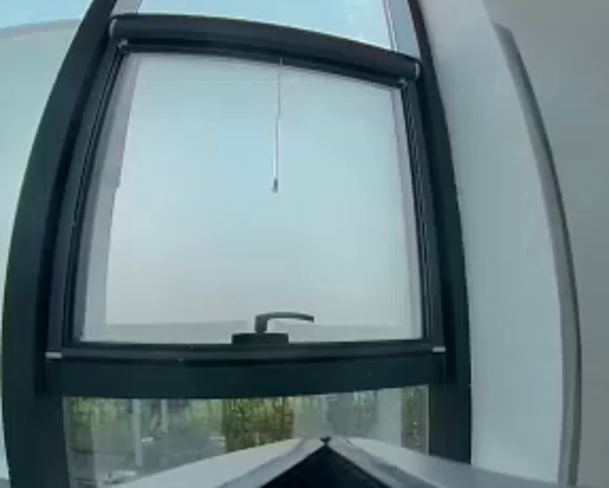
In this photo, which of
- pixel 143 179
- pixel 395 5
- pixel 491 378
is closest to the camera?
pixel 491 378

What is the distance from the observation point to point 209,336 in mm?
654

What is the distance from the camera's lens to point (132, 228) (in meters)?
0.678

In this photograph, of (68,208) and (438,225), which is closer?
(68,208)

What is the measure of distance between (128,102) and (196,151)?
23.4cm

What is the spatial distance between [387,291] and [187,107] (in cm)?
69.2

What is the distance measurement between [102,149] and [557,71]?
0.932 meters

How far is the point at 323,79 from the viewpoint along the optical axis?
91.3 cm

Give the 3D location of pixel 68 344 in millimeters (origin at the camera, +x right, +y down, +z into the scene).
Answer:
(-462, 182, 529)

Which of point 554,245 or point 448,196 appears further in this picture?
point 448,196

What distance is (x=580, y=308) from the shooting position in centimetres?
39.0

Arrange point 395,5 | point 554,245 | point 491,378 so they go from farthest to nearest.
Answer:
1. point 395,5
2. point 491,378
3. point 554,245

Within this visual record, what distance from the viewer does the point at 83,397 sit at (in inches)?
20.13

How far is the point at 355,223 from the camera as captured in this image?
80.9 centimetres

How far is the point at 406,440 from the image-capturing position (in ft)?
2.321

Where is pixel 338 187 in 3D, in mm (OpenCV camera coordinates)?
(87, -146, 826)

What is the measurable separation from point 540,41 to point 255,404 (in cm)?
95.3

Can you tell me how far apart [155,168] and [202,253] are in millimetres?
237

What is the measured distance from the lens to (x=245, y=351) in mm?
598

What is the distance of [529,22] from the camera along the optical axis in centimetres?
50.7

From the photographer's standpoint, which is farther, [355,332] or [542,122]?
[355,332]

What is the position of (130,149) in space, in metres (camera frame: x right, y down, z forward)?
(-0.416, -0.234, 0.723)

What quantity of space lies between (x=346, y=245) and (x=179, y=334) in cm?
44.2
